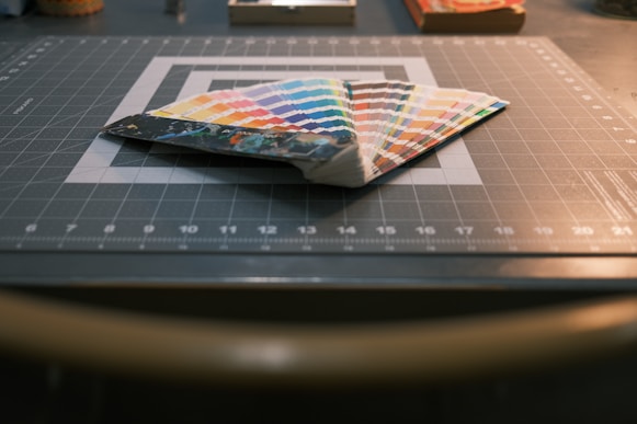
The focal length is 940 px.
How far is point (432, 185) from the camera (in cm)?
71.9
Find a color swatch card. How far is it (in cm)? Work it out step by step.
Location: (318, 124)
Edges: (104, 130), (505, 104)
Span in pixels = sqrt((505 - 104)**2 + (130 - 104)**2) = 402 px
Physical span ~ 33.5 cm
Distance from the camera = focal length * physical span / span in pixels = 940 * 33.5 / 402 = 78.3 cm
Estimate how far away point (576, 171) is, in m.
0.734
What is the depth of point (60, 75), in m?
0.927
